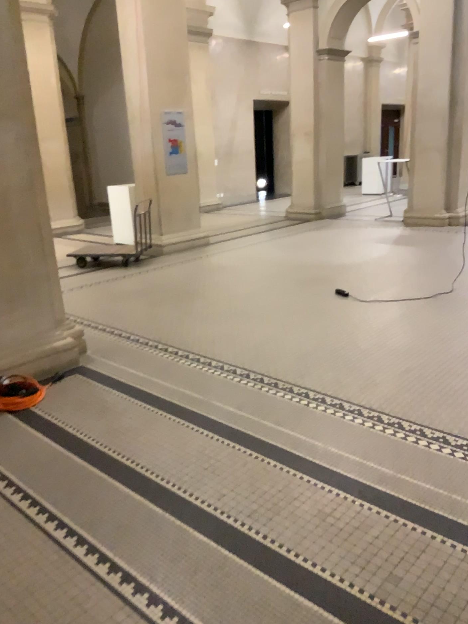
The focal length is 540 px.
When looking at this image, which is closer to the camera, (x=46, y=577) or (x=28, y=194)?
(x=46, y=577)

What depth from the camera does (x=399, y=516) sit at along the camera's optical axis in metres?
2.28

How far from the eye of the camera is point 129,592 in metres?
1.96

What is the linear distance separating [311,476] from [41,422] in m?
1.68

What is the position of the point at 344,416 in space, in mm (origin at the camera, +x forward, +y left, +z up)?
(3120, -637, -606)

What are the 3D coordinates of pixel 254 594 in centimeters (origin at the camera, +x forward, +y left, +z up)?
(192, -7, -100)

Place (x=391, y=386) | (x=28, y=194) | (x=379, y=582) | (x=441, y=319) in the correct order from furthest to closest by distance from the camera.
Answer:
(x=441, y=319), (x=28, y=194), (x=391, y=386), (x=379, y=582)

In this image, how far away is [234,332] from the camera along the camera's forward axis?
15.0ft

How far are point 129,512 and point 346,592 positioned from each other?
991mm

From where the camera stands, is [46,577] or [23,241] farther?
[23,241]

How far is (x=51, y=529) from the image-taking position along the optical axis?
2313mm

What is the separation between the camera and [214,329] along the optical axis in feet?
15.3

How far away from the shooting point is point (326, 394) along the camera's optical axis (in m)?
3.41

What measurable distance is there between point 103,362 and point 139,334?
22.9 inches

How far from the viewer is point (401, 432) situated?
2928 millimetres

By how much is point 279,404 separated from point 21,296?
197 centimetres

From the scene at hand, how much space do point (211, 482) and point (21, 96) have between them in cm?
278

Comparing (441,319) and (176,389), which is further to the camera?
(441,319)

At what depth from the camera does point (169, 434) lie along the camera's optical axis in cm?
303

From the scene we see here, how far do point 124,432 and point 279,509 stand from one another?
1110mm

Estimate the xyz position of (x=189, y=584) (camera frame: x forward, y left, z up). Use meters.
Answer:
(1.98, 0.16, -0.99)

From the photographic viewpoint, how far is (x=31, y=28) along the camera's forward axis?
451cm

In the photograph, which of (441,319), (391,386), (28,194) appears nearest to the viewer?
(391,386)
